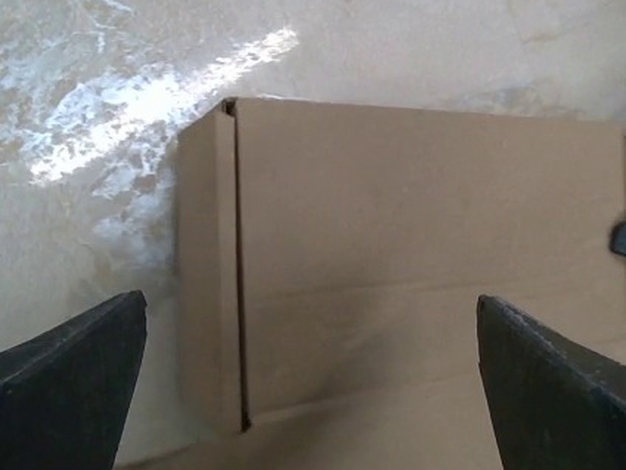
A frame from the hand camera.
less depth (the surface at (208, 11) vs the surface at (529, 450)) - the surface at (529, 450)
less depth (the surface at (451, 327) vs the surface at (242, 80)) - the surface at (451, 327)
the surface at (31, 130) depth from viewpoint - 20.2 centimetres
